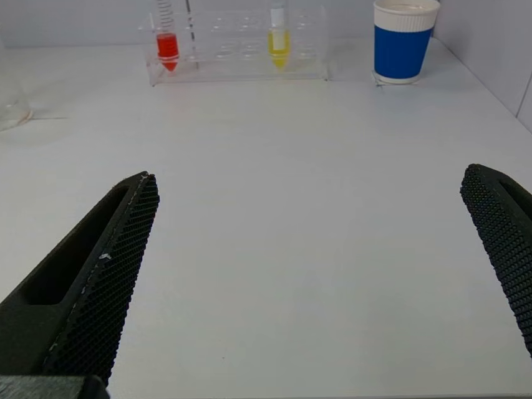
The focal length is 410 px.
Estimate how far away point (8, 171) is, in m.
0.391
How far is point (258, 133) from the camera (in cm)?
43.2
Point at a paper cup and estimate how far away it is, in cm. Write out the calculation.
Location: (404, 12)
Opposite edges: (374, 39), (429, 39)
Size in the image = 429 - 374 = 55 px
Actual size ≈ 6.4 cm
Depth = focal length * actual size / size in the image = 410 * 6.4 / 55 = 47.7 cm
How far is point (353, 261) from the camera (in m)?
0.289
